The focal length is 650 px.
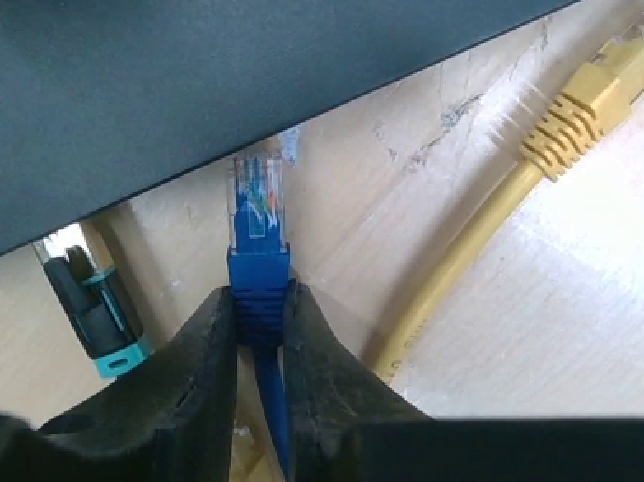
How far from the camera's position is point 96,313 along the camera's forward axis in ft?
0.43

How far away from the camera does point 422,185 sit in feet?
0.47

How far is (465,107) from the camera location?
14.0 centimetres

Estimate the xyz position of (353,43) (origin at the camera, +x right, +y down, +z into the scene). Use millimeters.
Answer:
(5, -35, 114)

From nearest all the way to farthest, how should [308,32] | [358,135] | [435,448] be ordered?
1. [435,448]
2. [308,32]
3. [358,135]

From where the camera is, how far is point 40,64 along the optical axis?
0.377 feet

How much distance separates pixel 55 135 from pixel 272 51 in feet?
0.14

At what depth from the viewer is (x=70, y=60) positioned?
11.5 cm

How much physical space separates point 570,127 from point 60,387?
0.13 metres

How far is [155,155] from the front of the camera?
0.12 metres

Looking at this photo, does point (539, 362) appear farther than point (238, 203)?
Yes

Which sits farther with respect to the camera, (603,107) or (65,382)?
(65,382)

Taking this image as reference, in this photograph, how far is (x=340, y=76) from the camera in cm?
11.5

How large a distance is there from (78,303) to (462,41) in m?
0.09

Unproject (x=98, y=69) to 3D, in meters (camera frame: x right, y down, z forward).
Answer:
(-0.041, -0.031, 0.115)

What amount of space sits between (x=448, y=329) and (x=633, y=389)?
0.04 meters

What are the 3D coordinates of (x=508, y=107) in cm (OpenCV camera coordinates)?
(4.0, -2.9, 14.0)

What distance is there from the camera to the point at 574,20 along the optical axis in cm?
13.5

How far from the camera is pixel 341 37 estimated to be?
0.371 feet

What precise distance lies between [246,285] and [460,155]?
54mm

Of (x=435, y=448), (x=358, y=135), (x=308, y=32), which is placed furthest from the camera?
(x=358, y=135)

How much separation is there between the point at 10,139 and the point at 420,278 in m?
0.09
